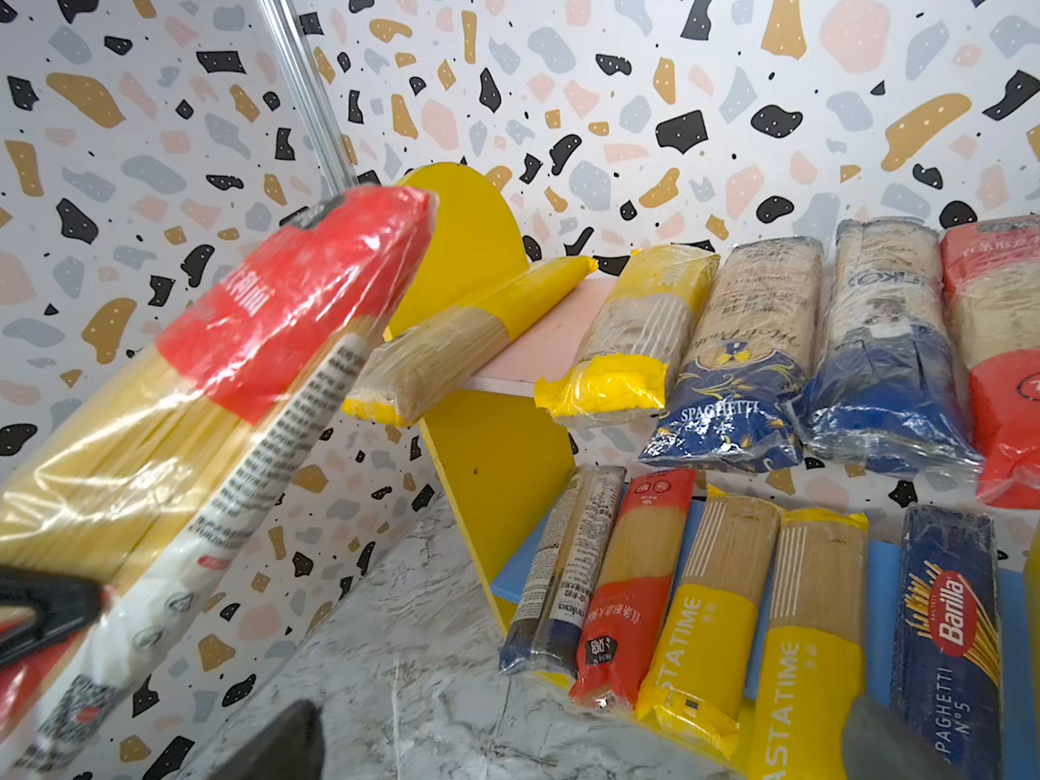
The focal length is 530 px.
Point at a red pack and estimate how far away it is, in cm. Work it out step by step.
Location: (630, 602)
Endpoints: (600, 577), (668, 596)
Size in the image = √((668 − 600)² + (596 − 577)²) = 71 px
Physical size ≈ 6.8 cm
Distance = focal length × physical size ÷ size in the image = 530 × 6.8 ÷ 71 = 50.8 cm
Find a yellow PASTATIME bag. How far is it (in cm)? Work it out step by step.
Location: (698, 671)
Endpoints: (669, 610), (754, 630)
Size in the image = √((754 − 669)² + (630 − 610)²) = 87 px
Physical size ≈ 7.5 cm
Distance = focal length × physical size ÷ size in the image = 530 × 7.5 ÷ 87 = 45.7 cm
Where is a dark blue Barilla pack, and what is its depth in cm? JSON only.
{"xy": [944, 678], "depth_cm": 38.1}
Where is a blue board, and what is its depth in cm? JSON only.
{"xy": [1023, 763], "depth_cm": 36.7}
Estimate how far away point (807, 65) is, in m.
0.508
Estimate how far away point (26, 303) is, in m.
0.557
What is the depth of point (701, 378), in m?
0.286
